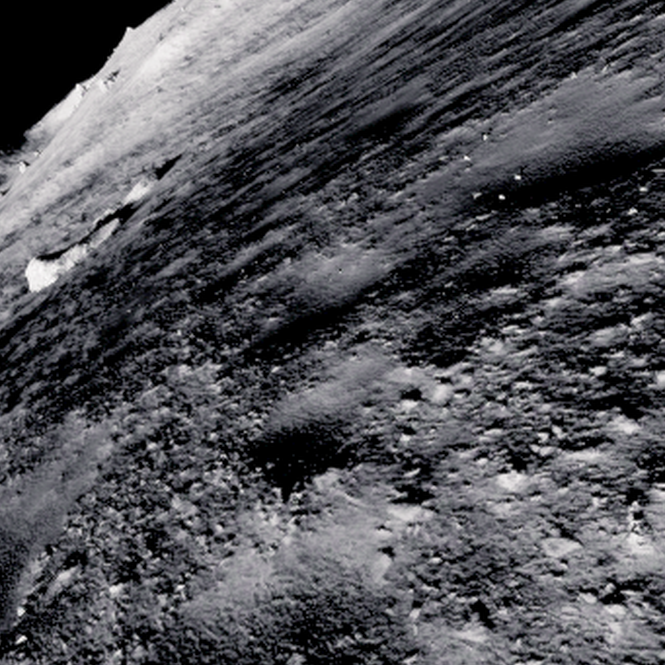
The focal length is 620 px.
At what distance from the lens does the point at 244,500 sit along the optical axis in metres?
2.87

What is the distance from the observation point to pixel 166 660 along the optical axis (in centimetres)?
239

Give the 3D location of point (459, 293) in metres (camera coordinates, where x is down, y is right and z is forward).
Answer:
(-0.21, 0.58, 3.10)

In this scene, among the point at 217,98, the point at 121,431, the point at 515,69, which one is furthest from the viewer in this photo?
the point at 217,98

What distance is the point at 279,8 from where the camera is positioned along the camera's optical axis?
51.5 m

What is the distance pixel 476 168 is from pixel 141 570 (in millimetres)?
3078

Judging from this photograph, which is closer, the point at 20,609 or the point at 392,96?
the point at 20,609

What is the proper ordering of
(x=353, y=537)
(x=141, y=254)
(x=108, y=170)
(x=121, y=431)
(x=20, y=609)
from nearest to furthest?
(x=353, y=537), (x=20, y=609), (x=121, y=431), (x=141, y=254), (x=108, y=170)

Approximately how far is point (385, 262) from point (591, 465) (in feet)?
7.05

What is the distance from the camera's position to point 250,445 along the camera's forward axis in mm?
3202

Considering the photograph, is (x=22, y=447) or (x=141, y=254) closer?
(x=22, y=447)

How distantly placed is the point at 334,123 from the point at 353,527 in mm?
8125

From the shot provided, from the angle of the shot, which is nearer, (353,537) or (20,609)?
(353,537)

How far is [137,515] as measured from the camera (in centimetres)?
335

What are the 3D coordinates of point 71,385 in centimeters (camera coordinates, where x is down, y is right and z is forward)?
(55, -282, 653)

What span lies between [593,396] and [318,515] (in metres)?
1.06

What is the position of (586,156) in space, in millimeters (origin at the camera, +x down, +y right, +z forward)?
(-939, 1299, 3369)

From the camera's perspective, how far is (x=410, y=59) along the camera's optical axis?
9778 mm

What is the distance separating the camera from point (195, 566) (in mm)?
2713

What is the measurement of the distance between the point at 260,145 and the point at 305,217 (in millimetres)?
9146

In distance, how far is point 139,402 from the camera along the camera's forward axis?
4.69 metres

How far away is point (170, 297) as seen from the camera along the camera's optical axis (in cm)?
690

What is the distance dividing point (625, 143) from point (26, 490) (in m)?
4.59
